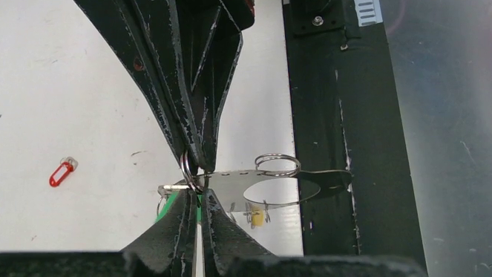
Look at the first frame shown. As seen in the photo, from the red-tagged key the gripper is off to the right.
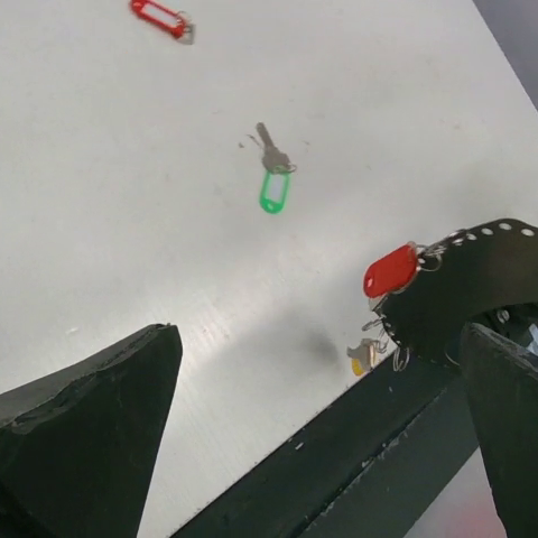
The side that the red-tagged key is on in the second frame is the right.
